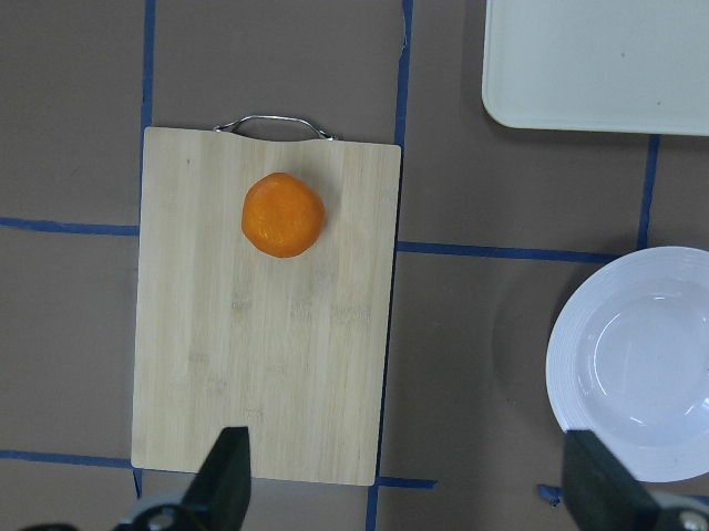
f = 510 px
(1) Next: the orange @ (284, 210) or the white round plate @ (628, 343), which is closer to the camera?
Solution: the orange
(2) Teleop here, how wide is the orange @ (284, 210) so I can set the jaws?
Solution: 7.0 cm
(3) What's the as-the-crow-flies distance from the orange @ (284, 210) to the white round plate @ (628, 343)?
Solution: 35.5 cm
